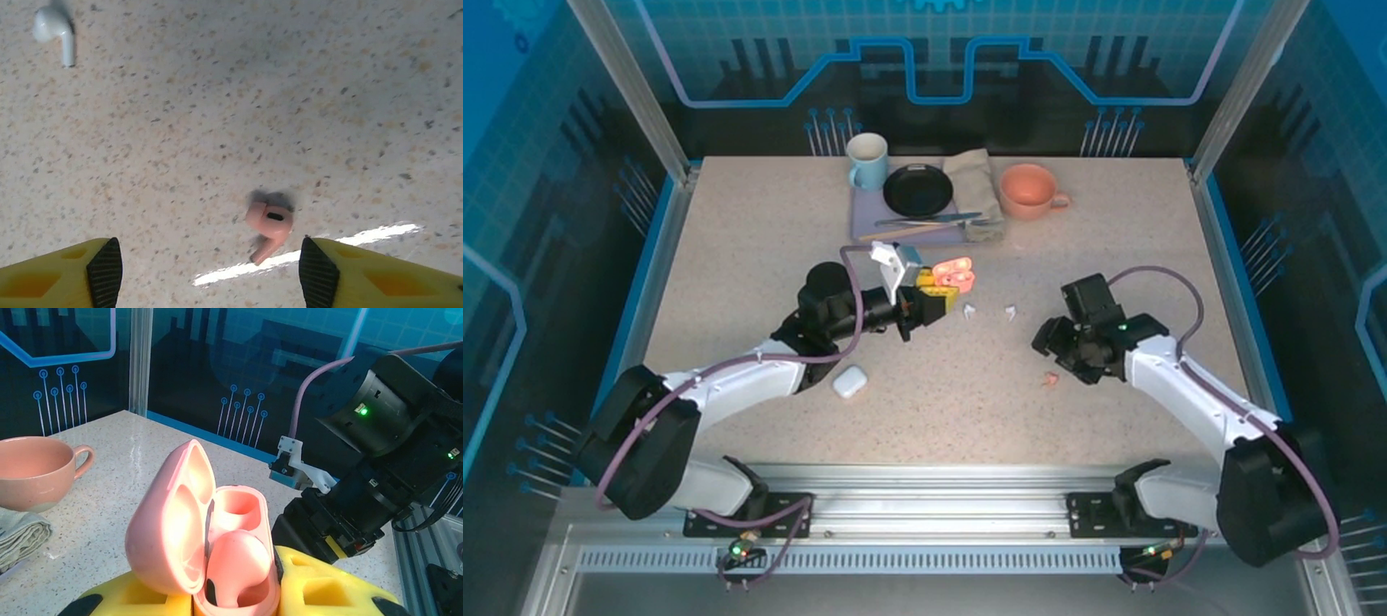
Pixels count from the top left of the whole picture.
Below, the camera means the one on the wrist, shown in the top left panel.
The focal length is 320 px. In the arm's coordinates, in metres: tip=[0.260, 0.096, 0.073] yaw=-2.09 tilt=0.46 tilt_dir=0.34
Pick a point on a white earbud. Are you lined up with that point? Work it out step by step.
White earbud: pixel (55, 27)
Spot straight below the gripper: (256, 186)
Gap right in the picture ≈ -0.105 m
Gap up in the picture ≈ 0.079 m
Picture right, in the arm's axes = (cos(yaw), sin(yaw)) = (cos(-2.09), sin(-2.09)) = (-0.496, -0.868)
Picture up, in the arm's axes = (-sin(yaw), cos(yaw)) = (0.868, -0.496)
Move = gap right × picture right + gap up × picture up = -0.105 × (-0.496, -0.868) + 0.079 × (0.868, -0.496) = (0.121, 0.052) m
Goal = tip + move = (0.260, 0.096) + (0.121, 0.052) = (0.381, 0.148) m
Distance to move = √(0.121² + 0.052²) = 0.132 m
Lined up (within 0.02 m)? 0.132 ≥ 0.02, so no
